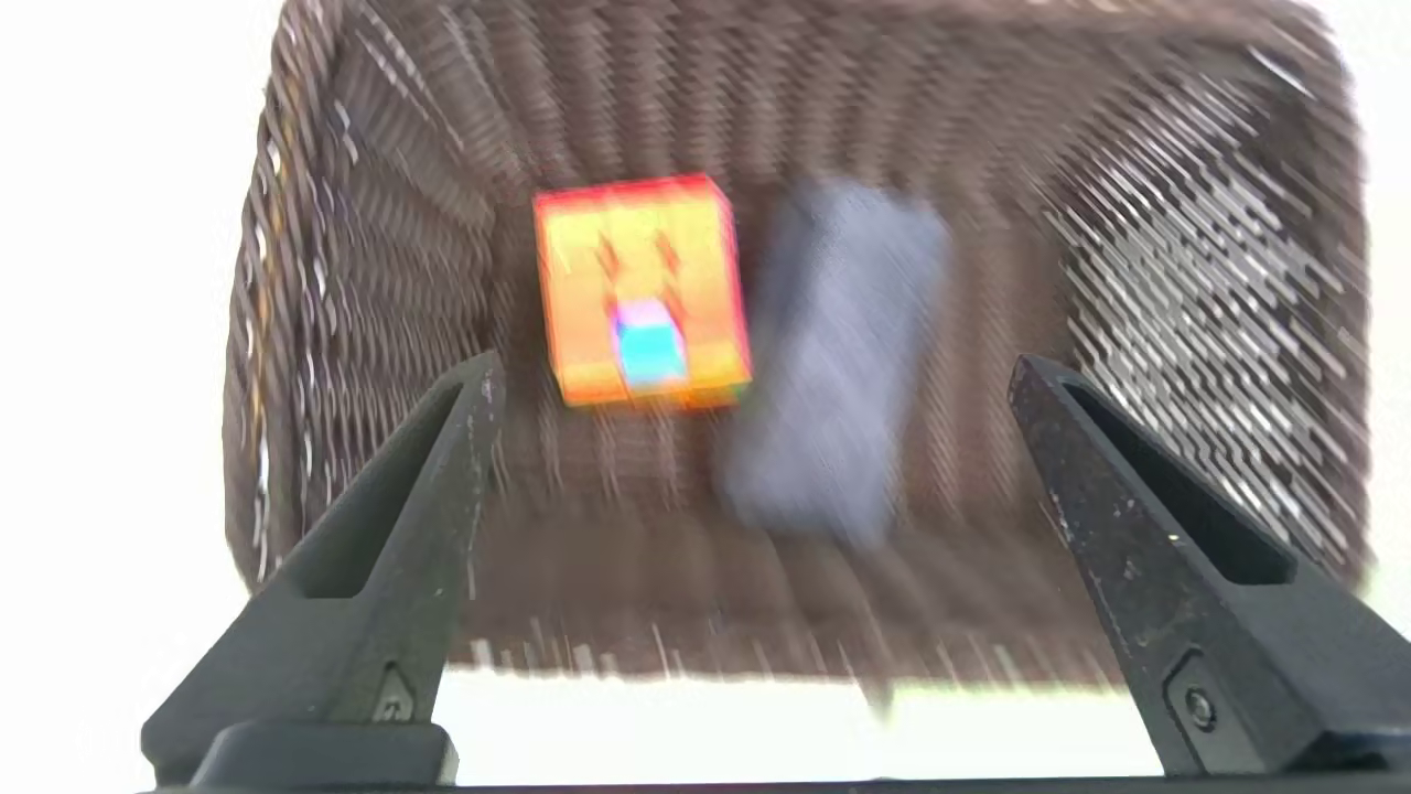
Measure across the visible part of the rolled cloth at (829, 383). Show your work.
Actual size ≈ 12.1 cm
Endpoints: (795, 528), (876, 188)
Size in pixels = √((876 − 795)² + (528 − 188)²) = 350 px
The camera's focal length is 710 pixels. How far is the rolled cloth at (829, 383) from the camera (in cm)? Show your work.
Distance from the camera = focal length × actual size ÷ size in pixels = 710 × 12.1 ÷ 350 = 24.5 cm
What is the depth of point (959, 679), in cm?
18.1
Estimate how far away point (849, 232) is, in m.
0.244
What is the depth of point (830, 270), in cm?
24.1
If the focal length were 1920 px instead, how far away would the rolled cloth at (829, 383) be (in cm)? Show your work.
Distance from the camera = focal length × actual size ÷ size in pixels = 1920 × 12.1 ÷ 350 = 66.4 cm
